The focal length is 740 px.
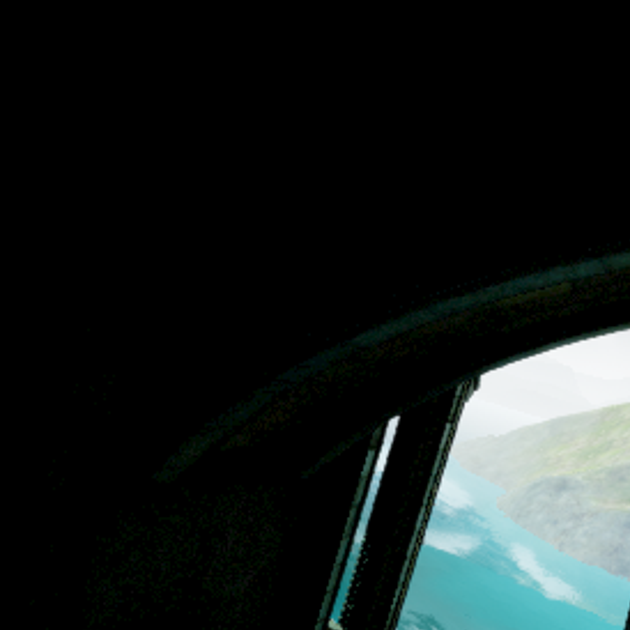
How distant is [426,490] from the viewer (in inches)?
499

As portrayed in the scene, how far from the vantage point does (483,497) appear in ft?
237

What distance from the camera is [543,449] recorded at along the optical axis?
78548 mm

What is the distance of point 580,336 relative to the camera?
26.1 ft

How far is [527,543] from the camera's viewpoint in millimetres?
53621

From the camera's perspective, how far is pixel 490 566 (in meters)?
51.1

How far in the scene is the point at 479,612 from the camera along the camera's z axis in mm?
44803
